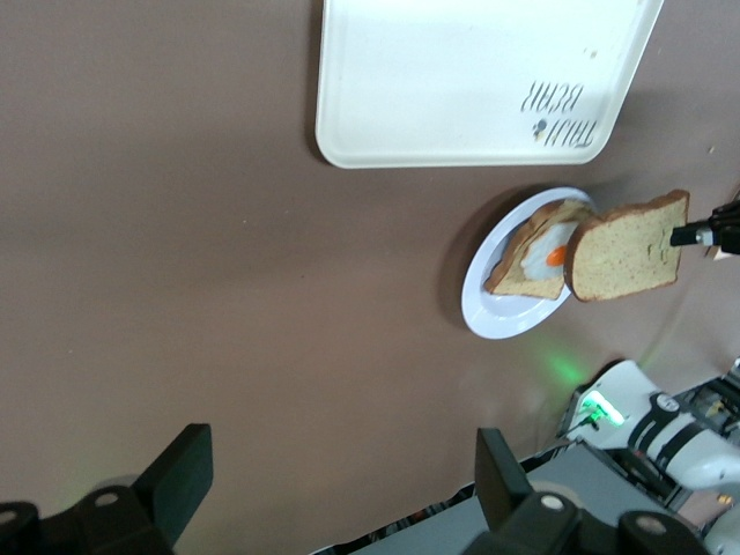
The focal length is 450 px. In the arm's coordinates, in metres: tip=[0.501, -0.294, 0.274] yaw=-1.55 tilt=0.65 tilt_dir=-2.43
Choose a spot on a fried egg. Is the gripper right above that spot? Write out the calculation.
Fried egg: pixel (535, 252)
Where the gripper would land: (213, 194)
Offset right in the picture ≈ 0.343 m
Offset up in the picture ≈ -0.125 m
Picture right, in the arm's axes = (cos(yaw), sin(yaw)) = (cos(-1.55), sin(-1.55)) = (0.021, -1.000)
Picture up, in the arm's axes = (-sin(yaw), cos(yaw)) = (1.000, 0.021)
Move = offset right × picture right + offset up × picture up = 0.343 × (0.021, -1.000) + (-0.125) × (1.000, 0.021) = (-0.118, -0.346) m
New position = tip + move = (0.501, -0.294) + (-0.118, -0.346) = (0.383, -0.640) m
Distance to move = √((-0.118)² + (-0.346)²) = 0.366 m
Lined up (within 0.02 m)? 0.366 ≥ 0.02, so no
